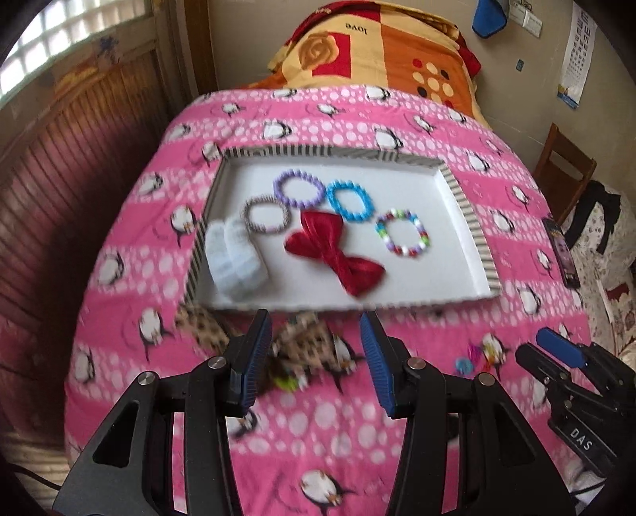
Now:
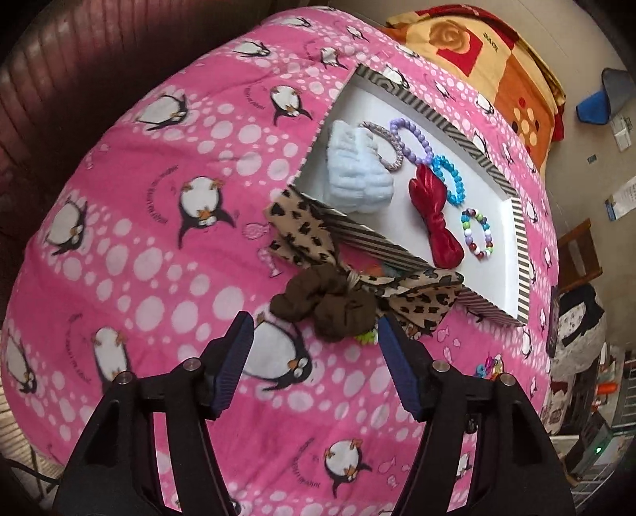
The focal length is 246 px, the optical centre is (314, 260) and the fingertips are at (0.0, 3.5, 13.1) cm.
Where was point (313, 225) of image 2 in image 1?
[205, 323]
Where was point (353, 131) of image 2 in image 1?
[223, 227]
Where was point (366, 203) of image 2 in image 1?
[245, 284]
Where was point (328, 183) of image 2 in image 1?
[214, 282]
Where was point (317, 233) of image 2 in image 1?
[212, 326]
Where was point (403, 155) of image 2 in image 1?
[289, 210]
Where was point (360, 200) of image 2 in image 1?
[239, 285]
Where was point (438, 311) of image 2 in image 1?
[323, 350]
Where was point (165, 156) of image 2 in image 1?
[122, 304]
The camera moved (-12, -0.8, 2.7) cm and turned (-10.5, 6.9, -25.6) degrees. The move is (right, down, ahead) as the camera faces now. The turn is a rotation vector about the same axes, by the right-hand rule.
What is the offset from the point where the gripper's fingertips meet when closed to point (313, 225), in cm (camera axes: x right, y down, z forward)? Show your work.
Match in image 1: (205, 323)
Lens distortion: too large to triangulate
Depth ≈ 15.1 cm
Right of the camera = (x - centre x) · depth / focal length = (313 - 314) · 15.1 / 246 = -0.1 cm
Down from the camera = (y - centre y) · depth / focal length = (225 - 260) · 15.1 / 246 = -2.1 cm
From the fingertips = (right, down, depth) - fingertips = (-0.1, -2.1, 15.1) - (0.0, 3.5, 13.1) = (-0.1, -5.6, 2.0) cm
Between the fingers? no
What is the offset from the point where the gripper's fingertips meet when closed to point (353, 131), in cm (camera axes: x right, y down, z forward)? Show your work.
Match in image 1: (223, 227)
Lens distortion: too large to triangulate
Depth ≈ 18.1 cm
Right of the camera ≈ 3.2 cm
Down from the camera ≈ -10.6 cm
From the fingertips = (right, down, depth) - fingertips = (3.2, -10.6, 18.1) - (0.0, 3.5, 13.1) = (3.2, -14.1, 5.0) cm
Between the fingers? no
